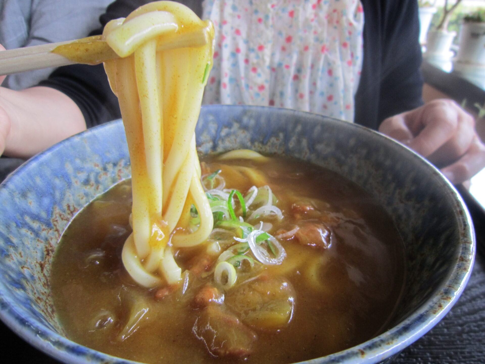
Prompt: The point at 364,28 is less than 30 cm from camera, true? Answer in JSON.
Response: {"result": false}

